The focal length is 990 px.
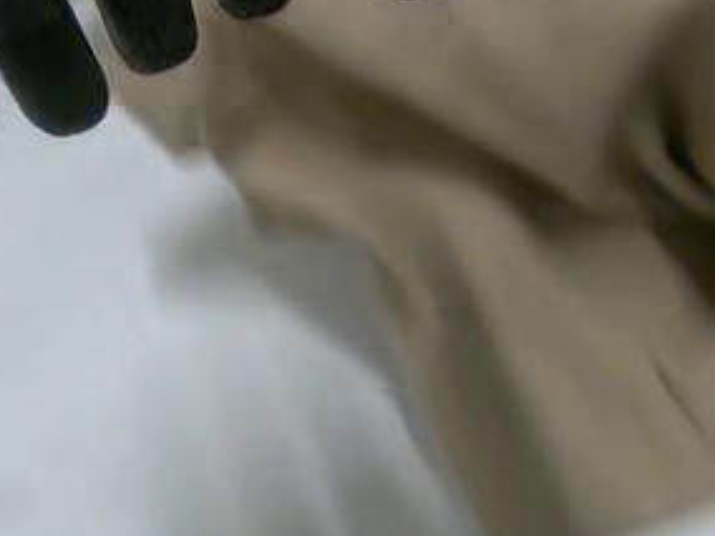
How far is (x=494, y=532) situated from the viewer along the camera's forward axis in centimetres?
23.8

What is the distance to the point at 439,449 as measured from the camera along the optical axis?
10.45 inches

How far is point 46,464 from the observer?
31.7cm

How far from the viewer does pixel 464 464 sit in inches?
10.03

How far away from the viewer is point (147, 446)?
12.03 inches
